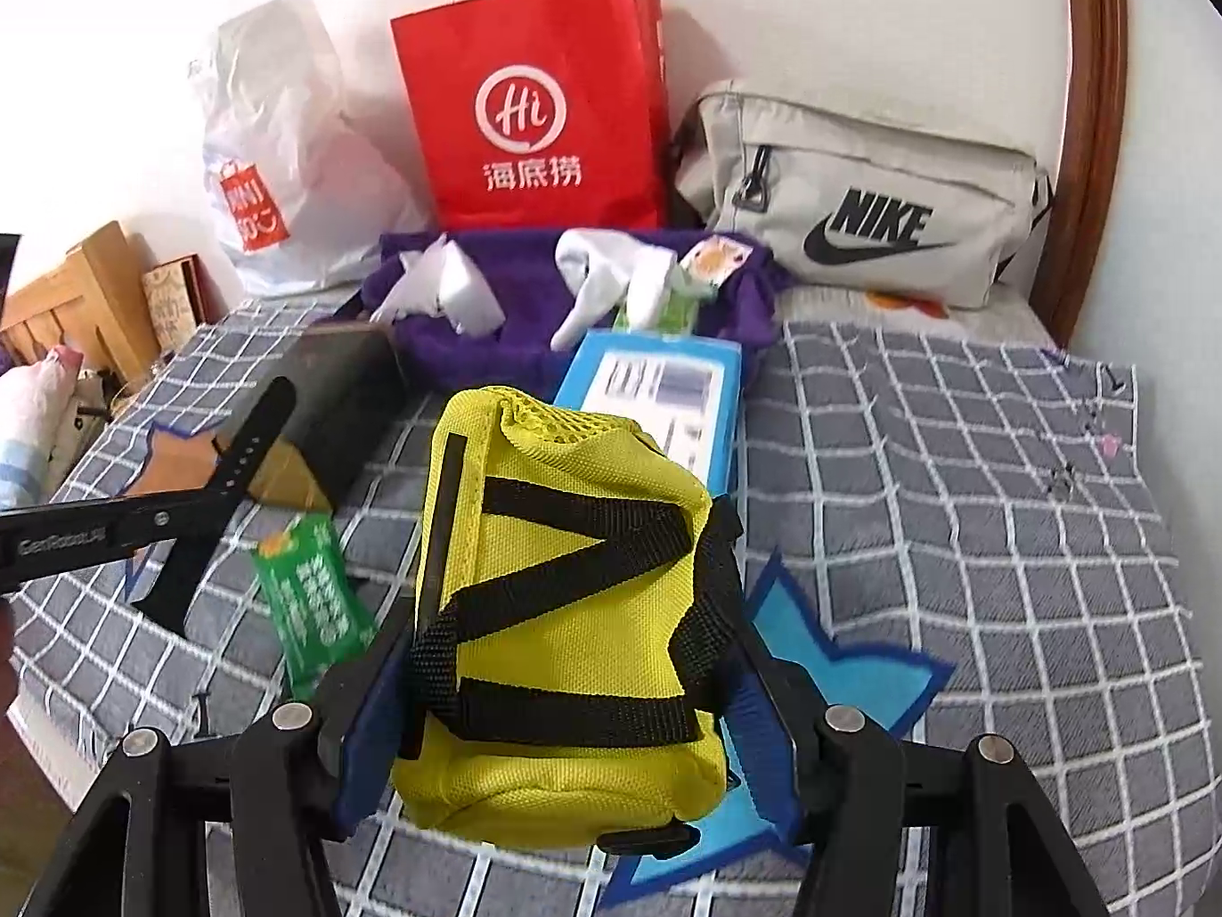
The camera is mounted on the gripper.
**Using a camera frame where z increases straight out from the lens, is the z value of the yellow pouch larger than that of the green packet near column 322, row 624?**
no

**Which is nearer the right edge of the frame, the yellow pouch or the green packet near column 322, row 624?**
the yellow pouch

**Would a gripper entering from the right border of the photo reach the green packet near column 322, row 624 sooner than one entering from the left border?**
no

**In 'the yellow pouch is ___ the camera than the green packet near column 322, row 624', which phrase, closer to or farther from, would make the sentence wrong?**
farther from

